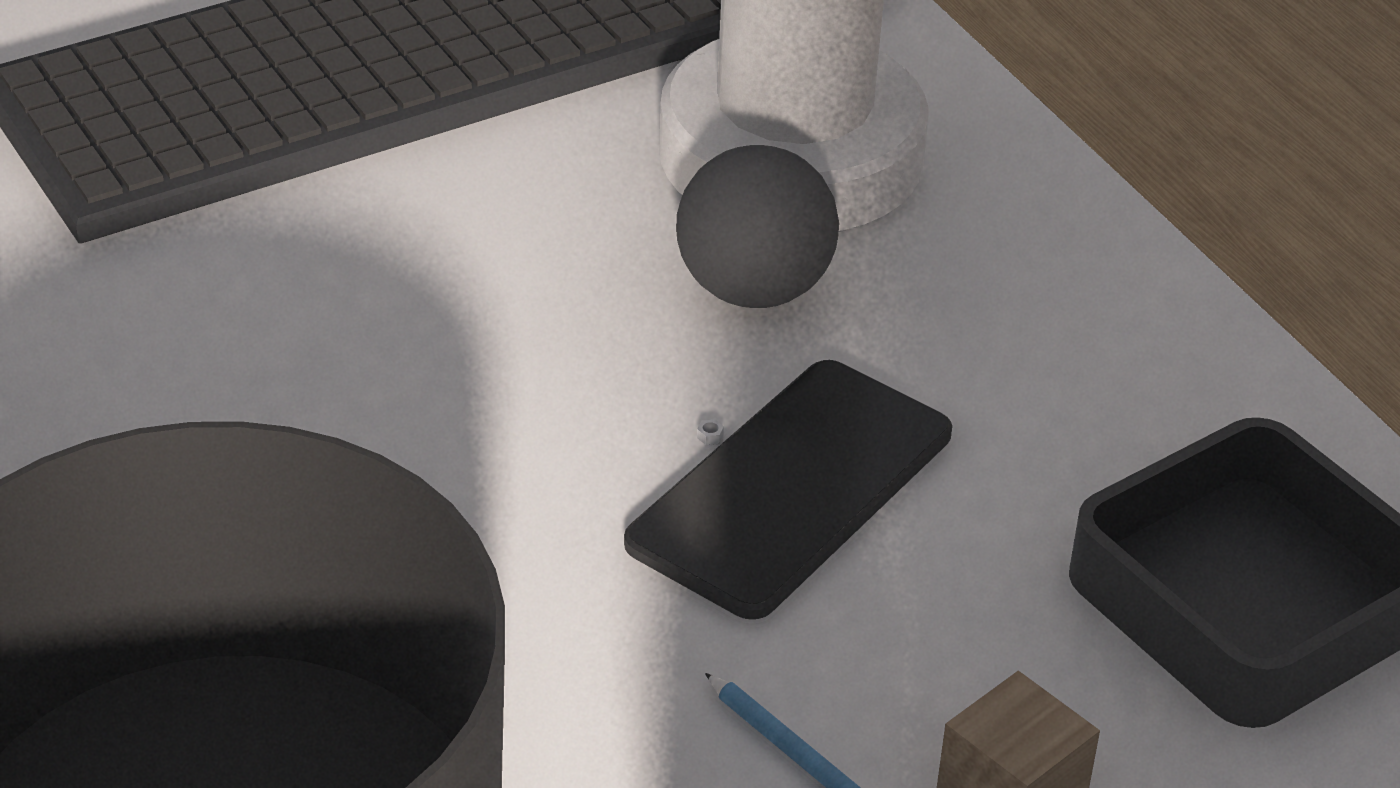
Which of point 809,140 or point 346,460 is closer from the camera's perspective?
point 346,460

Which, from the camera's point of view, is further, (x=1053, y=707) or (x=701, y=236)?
(x=701, y=236)

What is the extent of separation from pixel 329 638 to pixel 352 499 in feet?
0.242

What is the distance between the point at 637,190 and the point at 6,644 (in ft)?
1.318

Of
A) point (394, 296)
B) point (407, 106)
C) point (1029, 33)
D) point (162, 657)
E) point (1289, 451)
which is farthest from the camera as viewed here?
point (1029, 33)

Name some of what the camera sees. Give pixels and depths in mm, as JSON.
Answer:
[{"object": "ball", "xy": [757, 226], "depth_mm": 1165}, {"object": "tray", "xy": [1246, 569], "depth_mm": 1098}]

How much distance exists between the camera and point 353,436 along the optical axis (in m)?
1.142

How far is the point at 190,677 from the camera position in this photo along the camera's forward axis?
1034 millimetres

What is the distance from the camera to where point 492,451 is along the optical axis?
113.8 centimetres

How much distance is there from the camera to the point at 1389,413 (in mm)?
2351

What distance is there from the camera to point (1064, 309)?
4.002 ft

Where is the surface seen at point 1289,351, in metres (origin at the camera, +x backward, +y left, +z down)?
(-1.204, -0.251, -0.018)

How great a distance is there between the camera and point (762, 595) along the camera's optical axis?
107.1 cm

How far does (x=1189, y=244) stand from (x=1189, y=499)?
174 millimetres

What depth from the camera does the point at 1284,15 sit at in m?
2.799

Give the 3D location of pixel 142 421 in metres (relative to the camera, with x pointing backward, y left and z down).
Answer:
(-1.144, 0.226, 0.011)

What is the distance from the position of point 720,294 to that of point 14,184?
326 millimetres

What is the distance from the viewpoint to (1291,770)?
1.025 metres
